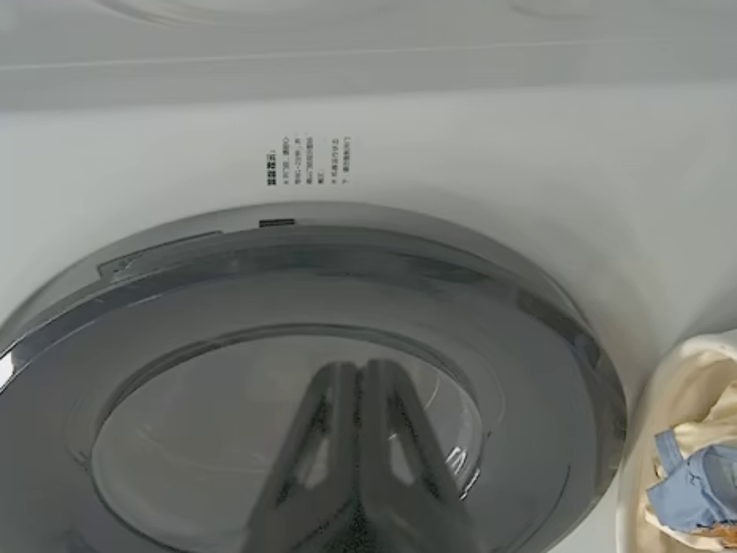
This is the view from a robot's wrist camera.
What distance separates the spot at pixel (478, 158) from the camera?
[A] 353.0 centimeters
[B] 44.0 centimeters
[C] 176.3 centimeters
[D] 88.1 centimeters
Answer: [B] 44.0 centimeters
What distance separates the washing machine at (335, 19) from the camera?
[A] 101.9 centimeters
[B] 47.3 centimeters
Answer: [B] 47.3 centimeters
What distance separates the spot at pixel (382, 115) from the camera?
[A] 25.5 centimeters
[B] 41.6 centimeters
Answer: [B] 41.6 centimeters
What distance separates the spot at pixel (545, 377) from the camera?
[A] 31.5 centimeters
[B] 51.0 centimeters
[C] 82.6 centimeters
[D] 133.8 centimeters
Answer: [B] 51.0 centimeters
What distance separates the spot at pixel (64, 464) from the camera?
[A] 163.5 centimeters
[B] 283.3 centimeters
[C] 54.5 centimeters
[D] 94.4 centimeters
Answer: [C] 54.5 centimeters
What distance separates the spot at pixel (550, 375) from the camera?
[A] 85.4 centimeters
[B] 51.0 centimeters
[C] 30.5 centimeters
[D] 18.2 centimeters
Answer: [B] 51.0 centimeters
